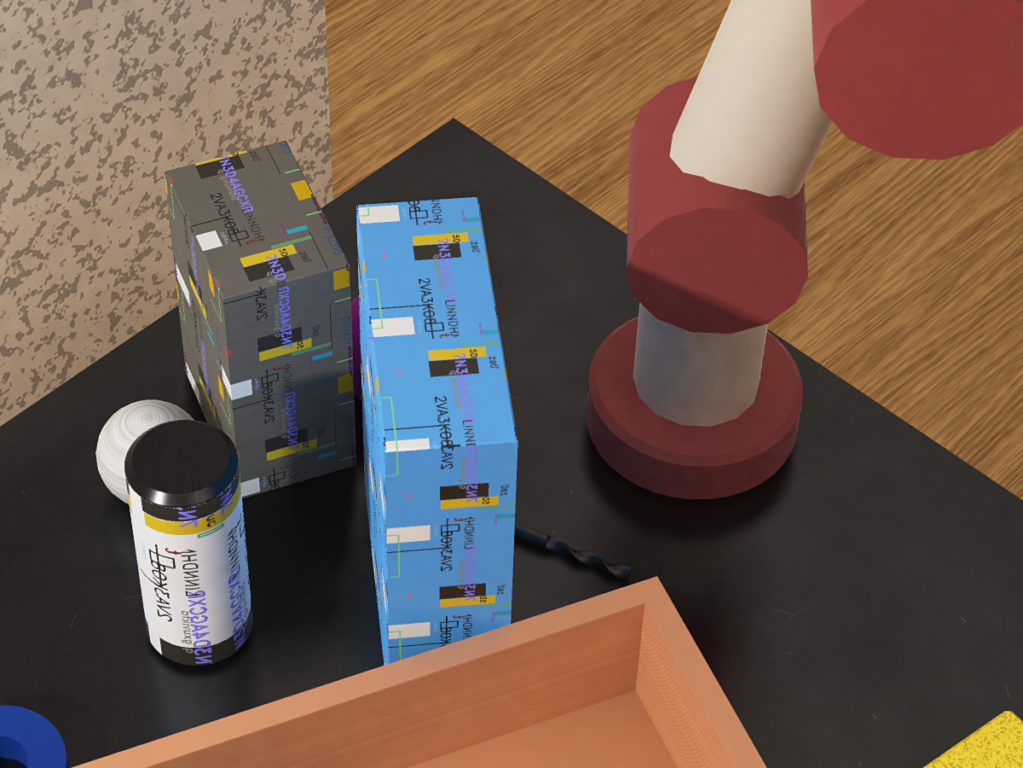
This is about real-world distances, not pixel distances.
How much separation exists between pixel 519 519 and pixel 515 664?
14.9 centimetres

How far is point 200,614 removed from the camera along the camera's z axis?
1.225 m

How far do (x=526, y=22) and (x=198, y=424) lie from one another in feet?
5.048

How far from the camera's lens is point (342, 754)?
1.189 meters

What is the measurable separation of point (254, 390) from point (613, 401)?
195 millimetres

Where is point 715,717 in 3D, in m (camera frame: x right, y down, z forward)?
(0.094, 0.153, 1.158)

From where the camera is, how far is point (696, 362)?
4.238 feet

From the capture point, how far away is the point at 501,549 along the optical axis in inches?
45.15

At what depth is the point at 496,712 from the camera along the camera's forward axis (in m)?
1.217

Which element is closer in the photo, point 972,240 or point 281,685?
point 281,685

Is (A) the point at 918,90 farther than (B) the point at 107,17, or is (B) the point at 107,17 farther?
(B) the point at 107,17

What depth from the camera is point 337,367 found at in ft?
4.222

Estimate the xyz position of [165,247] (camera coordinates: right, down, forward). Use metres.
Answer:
(-0.220, -0.087, 1.605)

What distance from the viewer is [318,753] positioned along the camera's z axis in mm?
1181

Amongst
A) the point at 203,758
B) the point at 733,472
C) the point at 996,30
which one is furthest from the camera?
the point at 733,472

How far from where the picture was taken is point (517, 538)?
131.7 cm

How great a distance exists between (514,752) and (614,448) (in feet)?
0.618
